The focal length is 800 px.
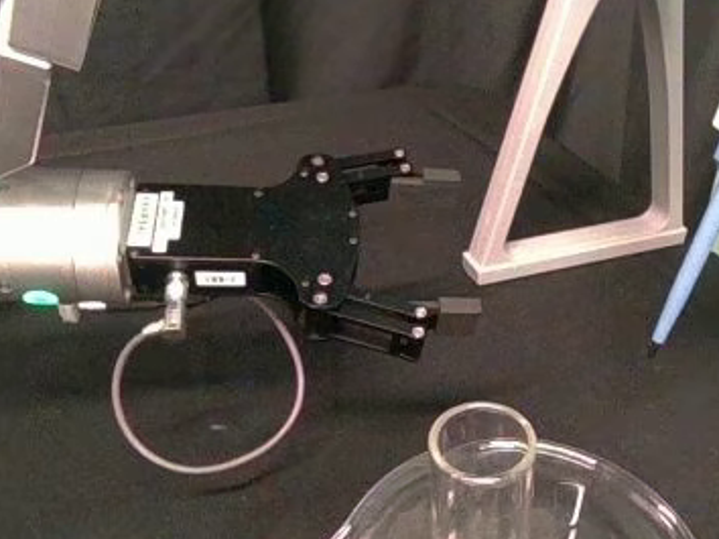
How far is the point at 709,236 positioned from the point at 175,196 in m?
0.231

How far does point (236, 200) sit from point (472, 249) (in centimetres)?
21.3

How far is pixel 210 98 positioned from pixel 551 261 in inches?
15.13

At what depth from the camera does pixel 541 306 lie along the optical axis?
1.645ft

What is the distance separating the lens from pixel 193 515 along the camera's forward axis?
36.5cm

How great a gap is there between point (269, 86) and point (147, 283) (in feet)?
1.557

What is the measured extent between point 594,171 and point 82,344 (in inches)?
16.29

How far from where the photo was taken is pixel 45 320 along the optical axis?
1.621 feet

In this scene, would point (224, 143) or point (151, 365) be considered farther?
point (224, 143)

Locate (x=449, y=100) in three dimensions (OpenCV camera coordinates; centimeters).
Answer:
(9.0, -16.5, 78.5)

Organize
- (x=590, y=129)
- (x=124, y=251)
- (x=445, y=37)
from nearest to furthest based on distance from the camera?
1. (x=124, y=251)
2. (x=445, y=37)
3. (x=590, y=129)

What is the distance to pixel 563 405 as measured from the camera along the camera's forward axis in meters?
0.426

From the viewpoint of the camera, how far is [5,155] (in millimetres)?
295

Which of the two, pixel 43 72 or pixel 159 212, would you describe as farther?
pixel 159 212

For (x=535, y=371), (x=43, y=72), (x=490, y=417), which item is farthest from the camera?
(x=535, y=371)

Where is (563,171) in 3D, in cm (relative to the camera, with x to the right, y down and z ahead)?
(16.9, -8.1, 65.3)

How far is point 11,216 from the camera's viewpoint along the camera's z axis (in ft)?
1.066

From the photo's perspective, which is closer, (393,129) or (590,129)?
(393,129)

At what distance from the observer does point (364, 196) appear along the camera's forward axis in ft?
1.286

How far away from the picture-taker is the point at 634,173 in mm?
874

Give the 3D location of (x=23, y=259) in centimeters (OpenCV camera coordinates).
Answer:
(-13.3, -0.4, 32.8)

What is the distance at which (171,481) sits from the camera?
38.4cm

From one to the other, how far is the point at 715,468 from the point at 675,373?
0.073m
